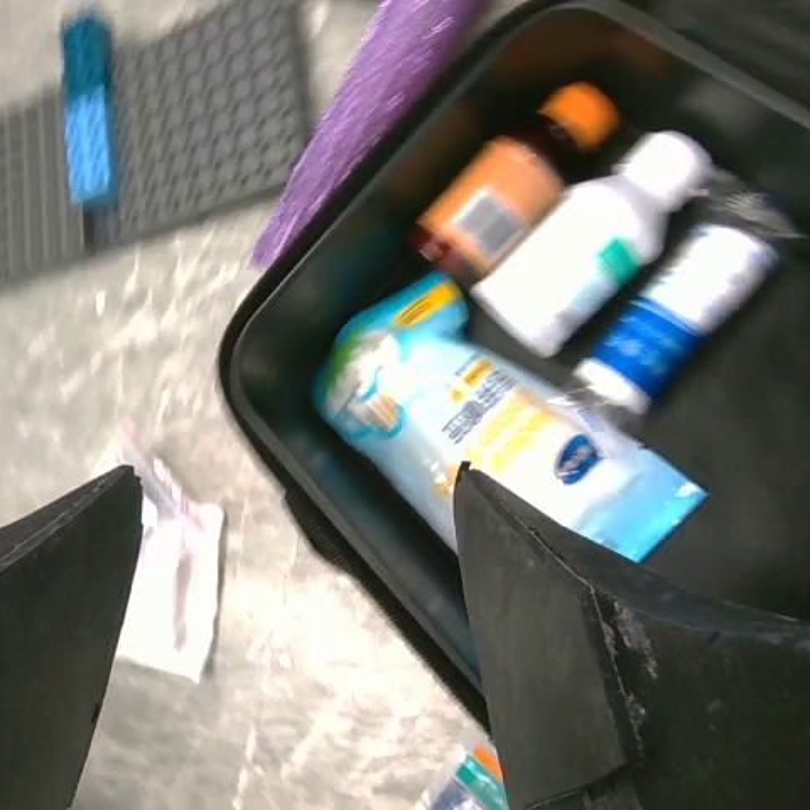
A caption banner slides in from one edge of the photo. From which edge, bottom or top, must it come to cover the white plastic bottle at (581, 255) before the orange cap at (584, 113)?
Bottom

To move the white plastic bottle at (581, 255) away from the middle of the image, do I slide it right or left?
Right

